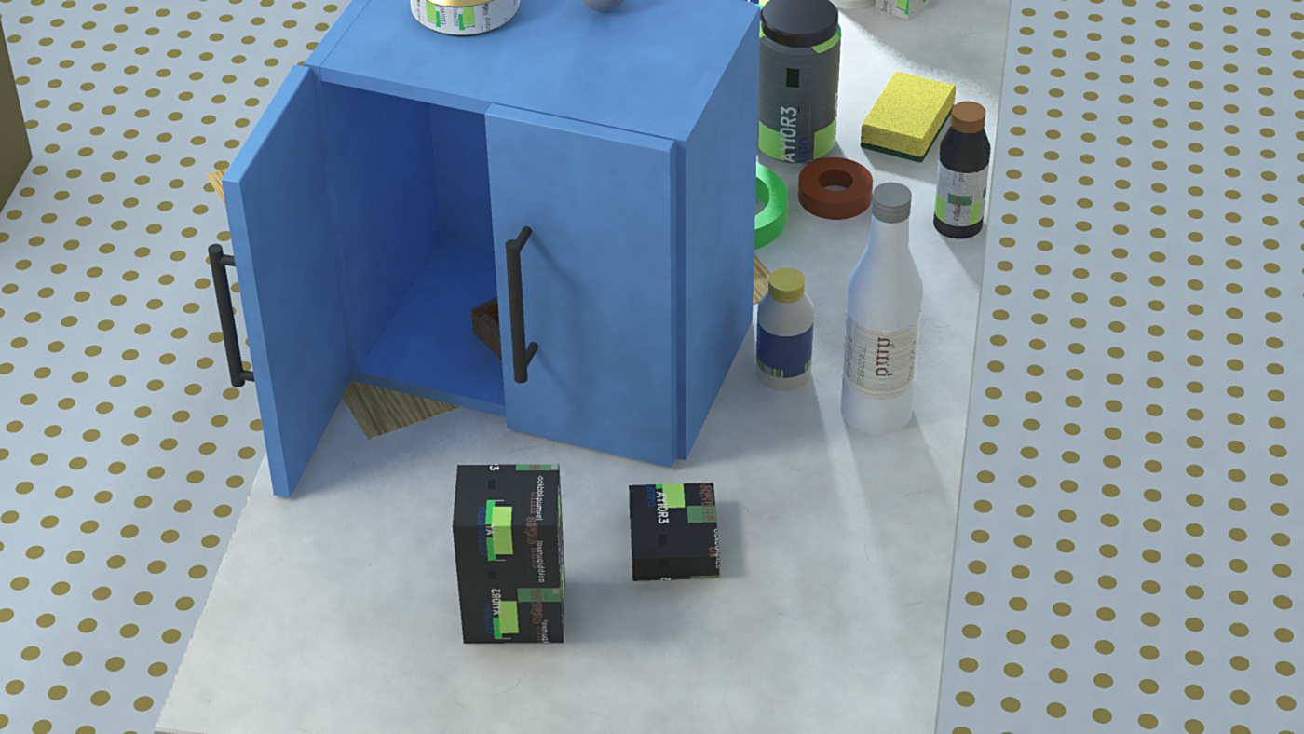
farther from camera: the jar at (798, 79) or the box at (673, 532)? The jar
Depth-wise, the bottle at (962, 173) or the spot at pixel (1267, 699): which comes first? The bottle at (962, 173)
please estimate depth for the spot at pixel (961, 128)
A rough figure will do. Approx. 211 cm
